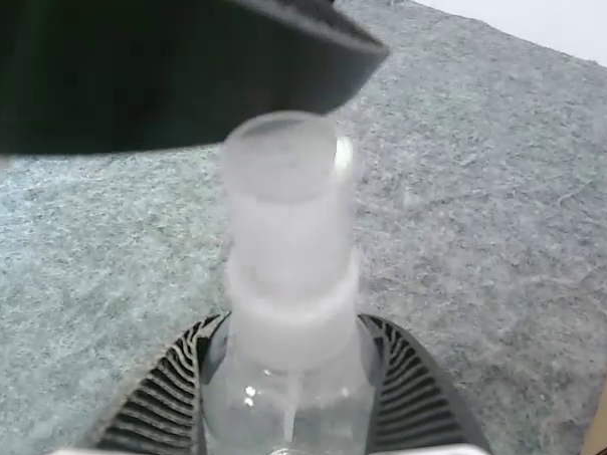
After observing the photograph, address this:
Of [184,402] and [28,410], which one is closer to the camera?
[184,402]

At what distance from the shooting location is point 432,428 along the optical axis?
8.4cm

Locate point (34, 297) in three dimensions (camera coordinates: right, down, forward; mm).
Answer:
(-143, 38, 245)

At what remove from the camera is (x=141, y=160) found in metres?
0.316

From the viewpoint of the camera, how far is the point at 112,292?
245 mm

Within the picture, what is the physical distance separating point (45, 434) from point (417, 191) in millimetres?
237

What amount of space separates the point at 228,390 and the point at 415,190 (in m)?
0.211

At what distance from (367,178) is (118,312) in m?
0.170

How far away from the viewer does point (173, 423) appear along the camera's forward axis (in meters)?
0.088

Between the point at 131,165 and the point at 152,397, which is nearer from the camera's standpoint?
the point at 152,397

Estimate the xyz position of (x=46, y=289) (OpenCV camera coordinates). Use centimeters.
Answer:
(-13.8, 3.4, 24.8)

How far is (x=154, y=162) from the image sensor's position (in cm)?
31.4

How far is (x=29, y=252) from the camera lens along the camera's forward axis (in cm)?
26.4

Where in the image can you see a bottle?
[289, 415]

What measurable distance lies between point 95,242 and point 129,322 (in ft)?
0.201

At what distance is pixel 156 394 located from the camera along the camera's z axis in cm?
9.4

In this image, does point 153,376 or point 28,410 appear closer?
point 153,376

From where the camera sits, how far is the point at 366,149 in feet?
1.037
